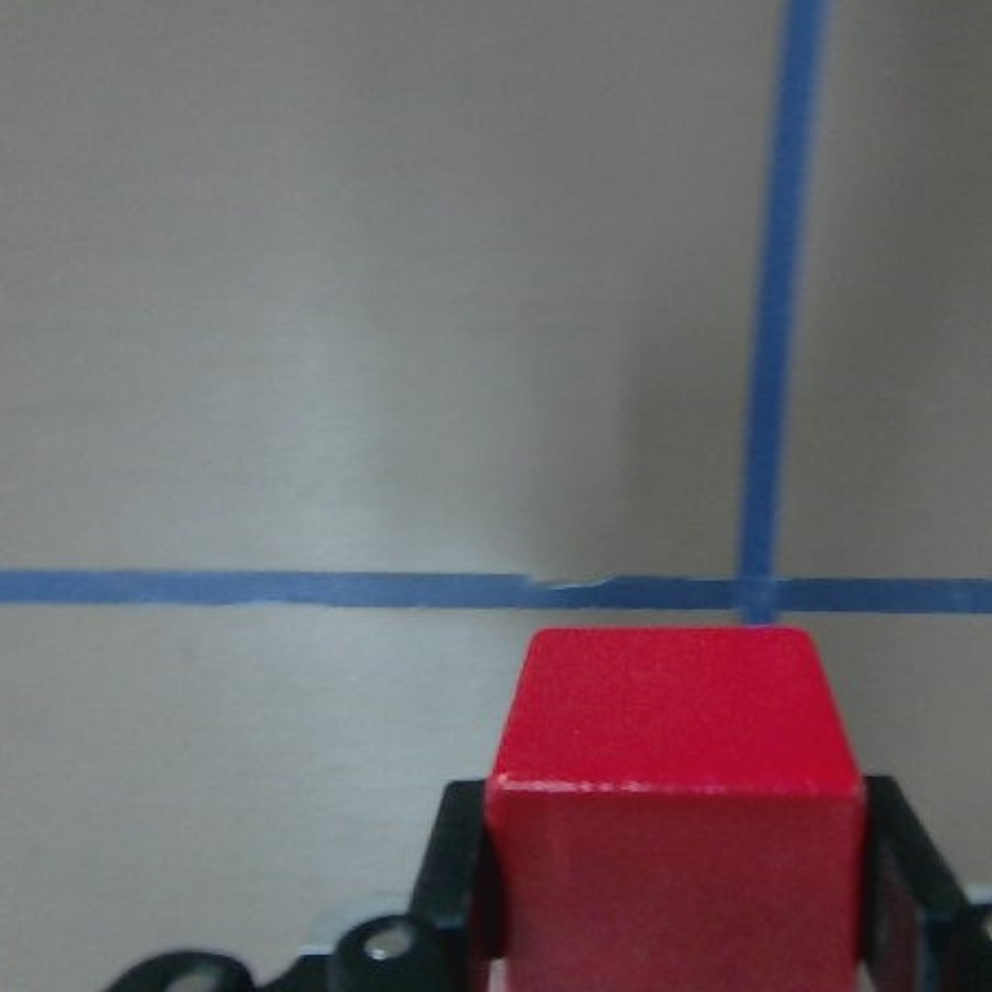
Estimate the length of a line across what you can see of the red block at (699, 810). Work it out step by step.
Actual span ≈ 4.9 cm
Endpoints: (487, 810), (863, 810)
Apparent span = 863 − 487 = 376 px
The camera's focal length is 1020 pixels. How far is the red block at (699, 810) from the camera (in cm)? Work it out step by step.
Distance = focal length × actual span ÷ apparent span = 1020 × 4.9 ÷ 376 = 13.3 cm
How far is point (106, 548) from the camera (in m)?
0.288
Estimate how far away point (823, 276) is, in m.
0.263
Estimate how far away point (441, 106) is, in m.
0.257
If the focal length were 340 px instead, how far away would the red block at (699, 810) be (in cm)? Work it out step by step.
Distance = focal length × actual span ÷ apparent span = 340 × 4.9 ÷ 376 = 4.4 cm
